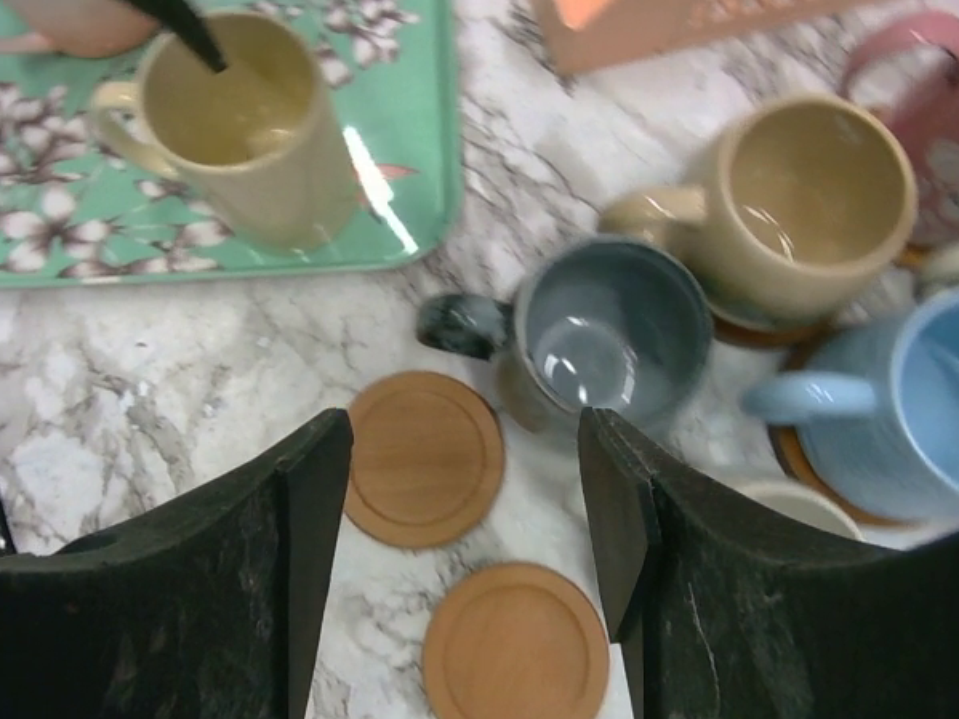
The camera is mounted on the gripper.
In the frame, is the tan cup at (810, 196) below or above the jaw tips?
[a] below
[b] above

b

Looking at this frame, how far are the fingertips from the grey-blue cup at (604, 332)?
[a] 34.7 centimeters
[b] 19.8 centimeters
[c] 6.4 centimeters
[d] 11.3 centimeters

b

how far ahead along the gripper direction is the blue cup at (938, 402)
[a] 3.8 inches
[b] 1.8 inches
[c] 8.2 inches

a

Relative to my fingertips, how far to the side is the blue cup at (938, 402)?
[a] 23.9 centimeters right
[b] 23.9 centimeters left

a

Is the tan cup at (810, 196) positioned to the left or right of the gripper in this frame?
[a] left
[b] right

b

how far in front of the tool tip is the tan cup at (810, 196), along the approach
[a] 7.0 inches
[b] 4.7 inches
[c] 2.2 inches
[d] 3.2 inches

a

